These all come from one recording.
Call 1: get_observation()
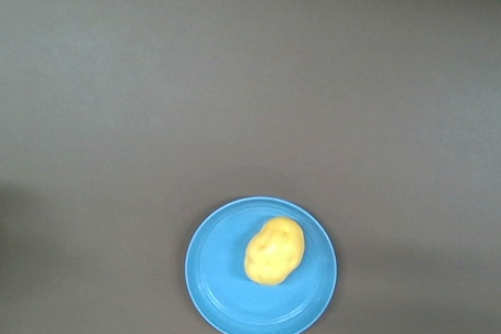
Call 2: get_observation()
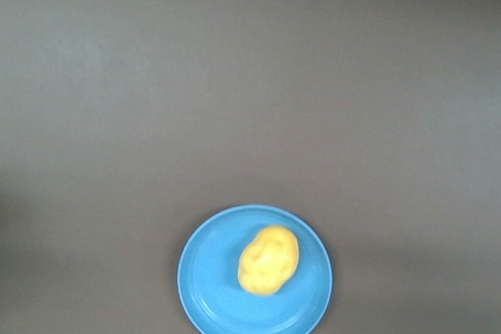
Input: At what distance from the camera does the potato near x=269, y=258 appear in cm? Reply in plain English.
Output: Somewhere near 51.3 centimeters.
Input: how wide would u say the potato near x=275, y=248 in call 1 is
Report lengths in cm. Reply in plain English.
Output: I'd estimate 6.4 centimeters.
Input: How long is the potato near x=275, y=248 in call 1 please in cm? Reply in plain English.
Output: 9.1 centimeters.
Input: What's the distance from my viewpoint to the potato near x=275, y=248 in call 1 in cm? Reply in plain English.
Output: I'd say 52.3 centimeters.
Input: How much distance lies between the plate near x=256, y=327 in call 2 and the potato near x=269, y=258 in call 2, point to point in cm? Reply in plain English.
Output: The distance is about 11.5 centimeters.
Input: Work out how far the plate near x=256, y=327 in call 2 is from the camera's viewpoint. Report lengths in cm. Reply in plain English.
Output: 57.0 centimeters, roughly.
